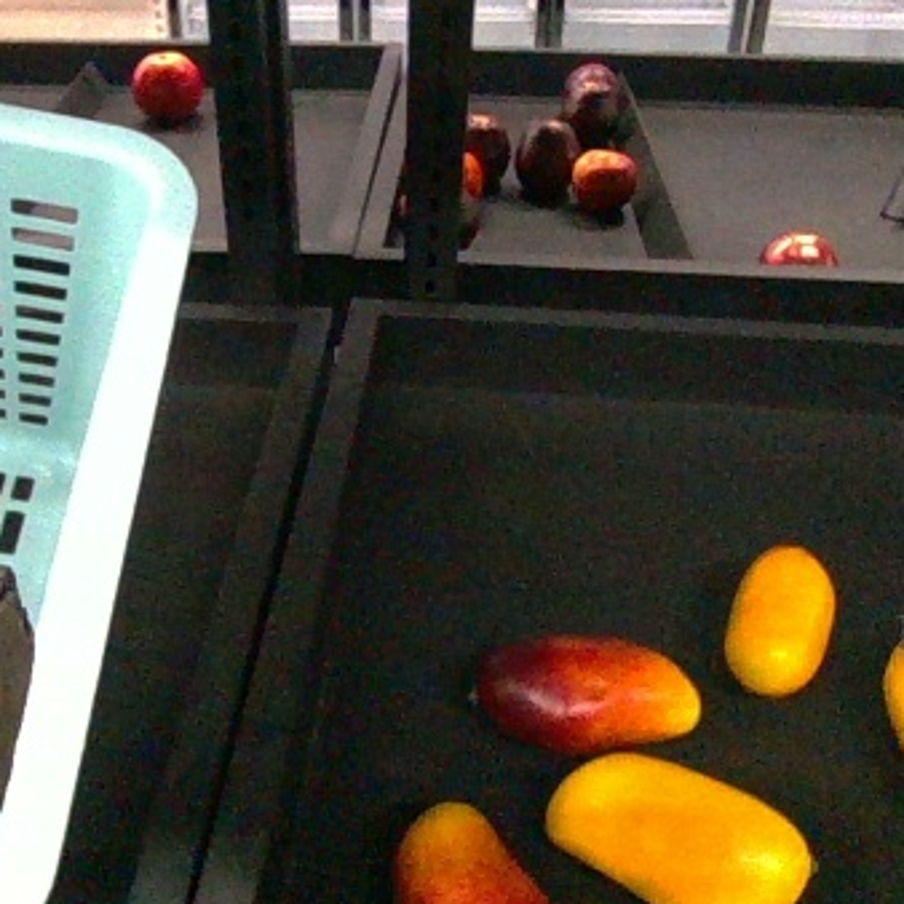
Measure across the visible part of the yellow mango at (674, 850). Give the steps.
Physical size ≈ 6.4 cm
Edges: (649, 902), (710, 780)
Size in pixels = √((710 - 649)² + (902 - 780)²) = 136 px
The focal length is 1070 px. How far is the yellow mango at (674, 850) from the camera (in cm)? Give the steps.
Distance from the camera = focal length × physical size / size in pixels = 1070 × 6.4 / 136 = 50.4 cm
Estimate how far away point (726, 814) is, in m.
0.508
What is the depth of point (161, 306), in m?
0.358
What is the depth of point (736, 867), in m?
0.493
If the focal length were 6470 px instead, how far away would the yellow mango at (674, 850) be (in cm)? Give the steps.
Distance from the camera = focal length × physical size / size in pixels = 6470 × 6.4 / 136 = 304.5 cm
